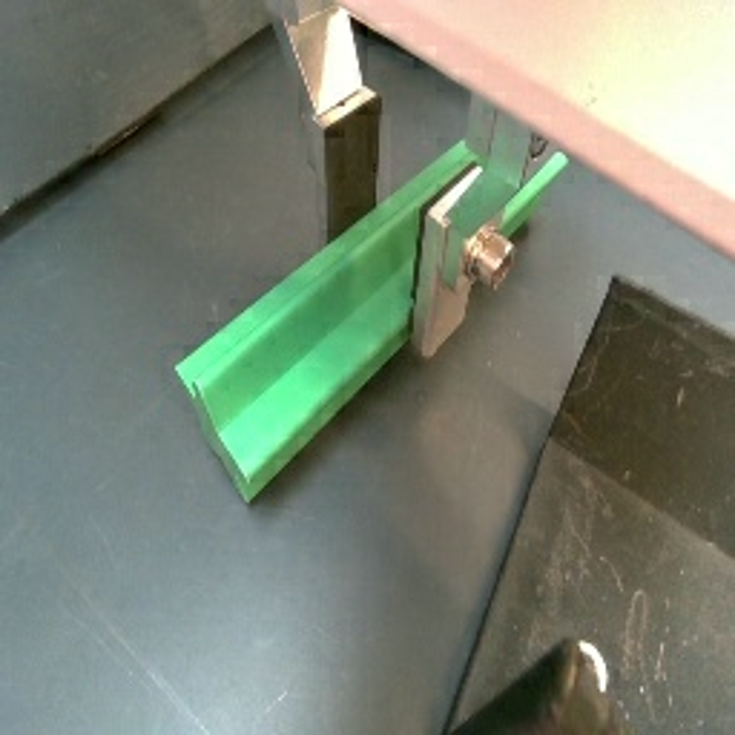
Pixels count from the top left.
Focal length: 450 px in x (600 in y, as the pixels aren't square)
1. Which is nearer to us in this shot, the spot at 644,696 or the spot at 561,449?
spot at 644,696
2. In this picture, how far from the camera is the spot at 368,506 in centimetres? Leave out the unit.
13.2
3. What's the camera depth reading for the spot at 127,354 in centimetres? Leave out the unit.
15.5
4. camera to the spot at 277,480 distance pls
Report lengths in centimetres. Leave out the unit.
13.5
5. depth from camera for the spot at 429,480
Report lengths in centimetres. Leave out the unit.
13.6
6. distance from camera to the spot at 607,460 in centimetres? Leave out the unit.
13.0
